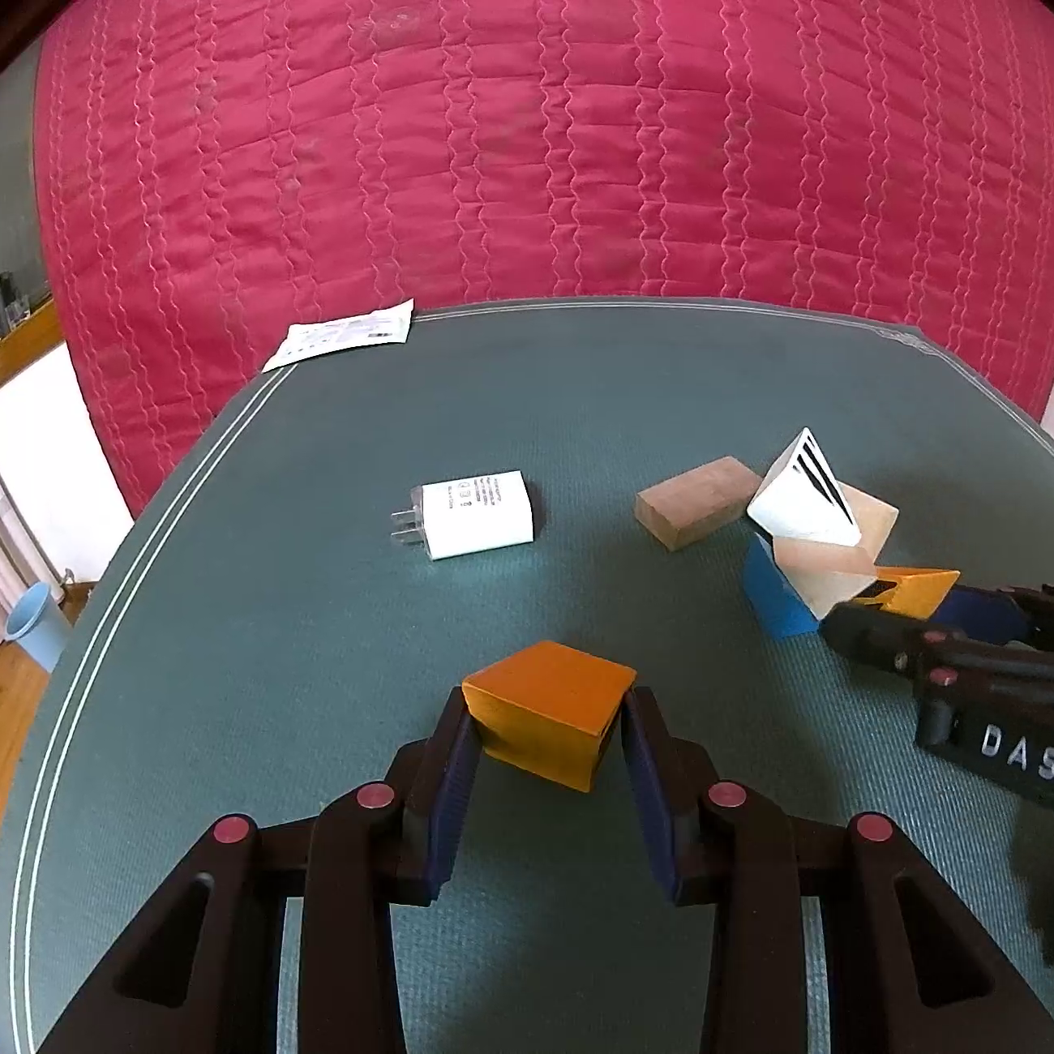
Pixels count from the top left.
**Question:** Would a coin placed midway between the paper slip seen at (346,332) and the orange block seen at (550,713) be on the right of the orange block seen at (550,713) in the photo?
**Answer:** No

**Question:** Would the camera flash's light be stronger by the time it reached the paper slip seen at (346,332) than at the orange block seen at (550,713)?
**Answer:** No

**Question:** If a robot misplaced the paper slip seen at (346,332) onto the orange block seen at (550,713)'s location, which direction in the image fixes it, left or right?
**Answer:** Left

**Question:** First claim: the orange block seen at (550,713) is nearer the camera than the white charger plug seen at (477,513). Second claim: the white charger plug seen at (477,513) is nearer the camera than the orange block seen at (550,713). Which is false, the second claim or the first claim?
**Answer:** The second claim

**Question:** A shout from the camera bounces off each object. Which of the paper slip seen at (346,332) or the white charger plug seen at (477,513) sends its echo back quicker?
**Answer:** The white charger plug

